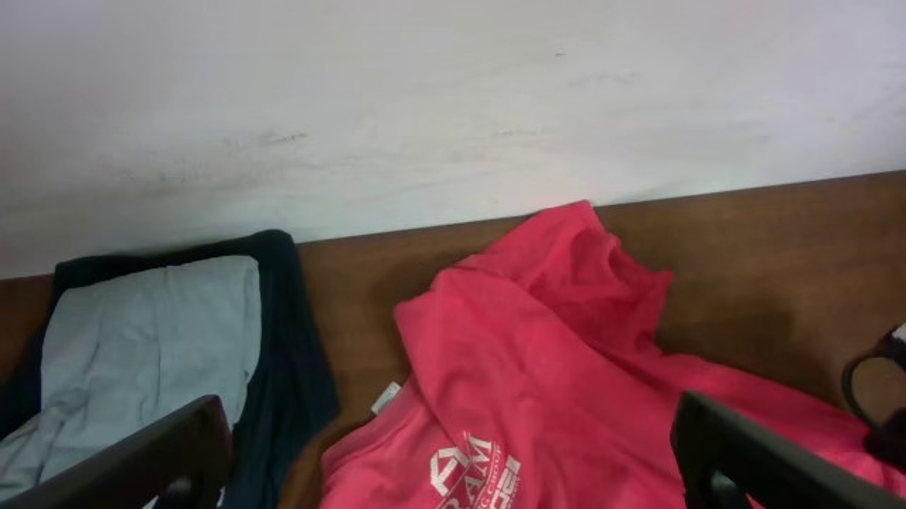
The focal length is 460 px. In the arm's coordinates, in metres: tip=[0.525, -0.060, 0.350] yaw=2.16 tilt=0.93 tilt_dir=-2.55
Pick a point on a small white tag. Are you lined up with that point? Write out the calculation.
Small white tag: pixel (388, 395)
Where the gripper would land if lowered straight down: (449, 474)
Offset right in the picture ≈ -0.061 m
Offset up in the picture ≈ 0.069 m
Picture right, in the arm's axes = (cos(yaw), sin(yaw)) = (cos(2.16), sin(2.16)) = (-0.556, 0.831)
Picture up, in the arm's axes = (-sin(yaw), cos(yaw)) = (-0.831, -0.556)
Move = offset right × picture right + offset up × picture up = -0.061 × (-0.556, 0.831) + 0.069 × (-0.831, -0.556) = (-0.023, -0.089) m
Target = tip + move = (0.525, -0.060) + (-0.023, -0.089) = (0.502, -0.149) m
Distance to move = √((-0.023)² + (-0.089)²) = 0.092 m
Lined up (within 0.02 m)? 0.092 ≥ 0.02, so no
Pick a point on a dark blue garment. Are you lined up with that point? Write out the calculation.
Dark blue garment: pixel (290, 409)
Where the gripper would land if lowered straight down: (449, 474)
Offset right in the picture ≈ -0.147 m
Offset up in the picture ≈ 0.052 m
Picture right, in the arm's axes = (cos(yaw), sin(yaw)) = (cos(2.16), sin(2.16)) = (-0.556, 0.831)
Picture up, in the arm's axes = (-sin(yaw), cos(yaw)) = (-0.831, -0.556)
Move = offset right × picture right + offset up × picture up = -0.147 × (-0.556, 0.831) + 0.052 × (-0.831, -0.556) = (0.039, -0.151) m
Target = tip + move = (0.525, -0.060) + (0.039, -0.151) = (0.564, -0.211) m
Distance to move = √(0.039² + (-0.151)²) = 0.156 m
Lined up (within 0.02 m)? 0.156 ≥ 0.02, so no
